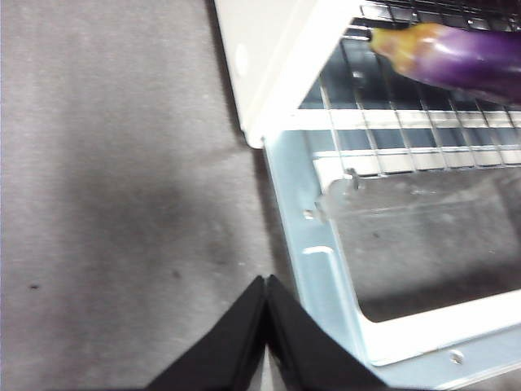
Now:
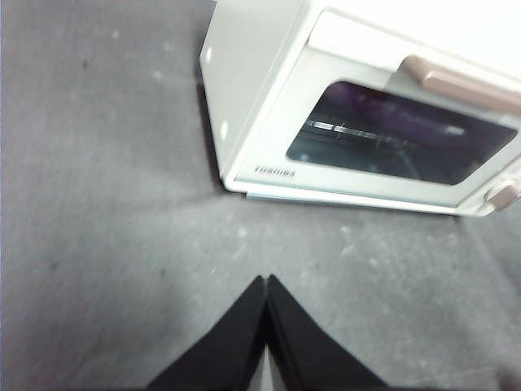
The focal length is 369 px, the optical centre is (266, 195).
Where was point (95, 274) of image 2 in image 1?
[89, 290]
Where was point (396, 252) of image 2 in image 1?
[478, 199]
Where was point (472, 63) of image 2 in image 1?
out of view
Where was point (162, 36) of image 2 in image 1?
out of view
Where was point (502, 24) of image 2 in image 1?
out of view
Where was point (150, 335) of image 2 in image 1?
[167, 365]
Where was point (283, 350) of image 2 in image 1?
on the gripper
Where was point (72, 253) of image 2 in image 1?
[54, 265]
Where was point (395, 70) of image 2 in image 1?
out of view
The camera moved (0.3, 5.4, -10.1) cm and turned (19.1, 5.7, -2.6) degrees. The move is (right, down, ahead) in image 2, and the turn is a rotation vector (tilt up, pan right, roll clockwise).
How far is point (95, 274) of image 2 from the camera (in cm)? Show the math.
Same point in image 1: (89, 290)
Lens distortion: small
Corrected for the turn = (89, 290) rotated by (-19.1, -5.7, 2.6) degrees = (-2, 439)
Shift in y = 439 - 274 = 165 px
Pixels from centre = 439 - 195 = 244 px
Depth = (focal length × move down - pixels from centre × move ahead) / shift = (369 × 5.4 - 244 × (-10.1)) / 165 = (1992.6 - (-2464.4)) / 165 = 4457 / 165 = 27.0 cm
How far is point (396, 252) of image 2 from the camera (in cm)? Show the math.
Same point in image 1: (478, 199)
Lens distortion: small
Corrected for the turn = (478, 199) rotated by (-19.1, -5.7, 2.6) degrees = (440, 333)
Shift in y = 333 - 252 = 81 px
Pixels from centre = 333 - 195 = 138 px
Depth = (focal length × move down - pixels from centre × move ahead) / shift = (369 × 5.4 - 138 × (-10.1)) / 81 = (1992.6 - (-1393.8)) / 81 = 3386.4 / 81 = 41.8 cm
